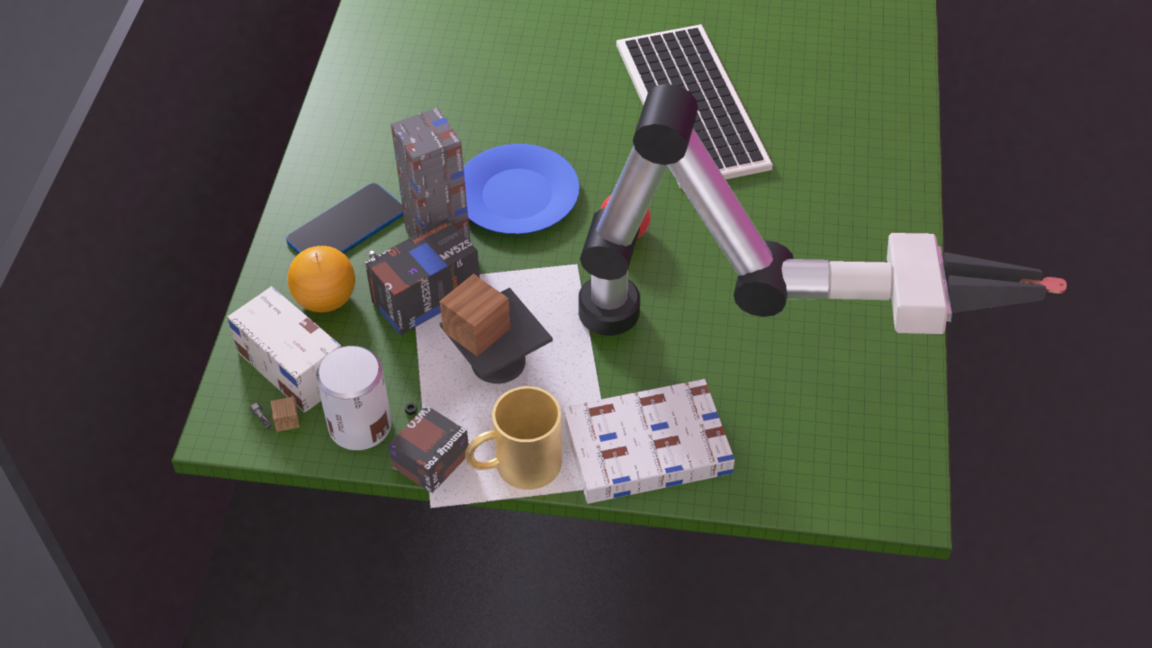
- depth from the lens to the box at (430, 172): 1.8 meters.
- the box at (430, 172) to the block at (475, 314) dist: 0.2 meters.
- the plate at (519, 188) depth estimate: 2.0 meters.
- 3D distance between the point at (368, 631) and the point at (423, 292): 0.8 meters.
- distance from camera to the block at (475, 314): 1.7 meters.
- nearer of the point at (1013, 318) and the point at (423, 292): The point at (423, 292).
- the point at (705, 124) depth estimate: 2.0 meters.
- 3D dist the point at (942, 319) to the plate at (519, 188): 0.6 meters.
